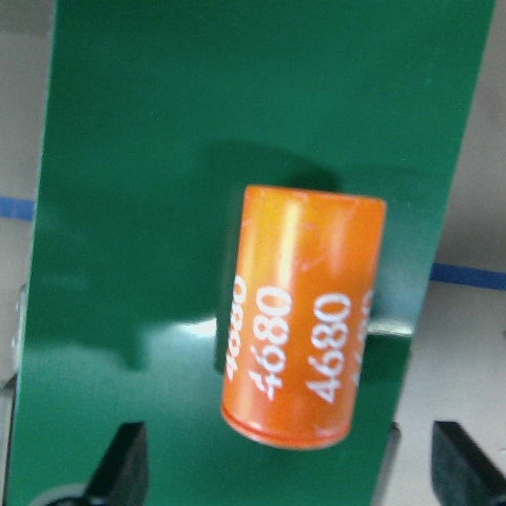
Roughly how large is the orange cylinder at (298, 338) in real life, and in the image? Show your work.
Physical size ≈ 7.9 cm
Opposite edges: (285, 448), (316, 192)
Size in the image = √((316 - 285)² + (448 - 192)²) = 258 px
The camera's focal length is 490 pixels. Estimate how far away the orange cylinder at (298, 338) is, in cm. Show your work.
Depth = focal length · physical size / size in the image = 490 · 7.9 / 258 = 15.0 cm
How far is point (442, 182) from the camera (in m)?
0.186
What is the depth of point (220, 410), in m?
0.193
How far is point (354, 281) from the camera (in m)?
0.148
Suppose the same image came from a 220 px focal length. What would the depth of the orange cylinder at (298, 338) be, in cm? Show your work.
Depth = focal length · physical size / size in the image = 220 · 7.9 / 258 = 6.7 cm
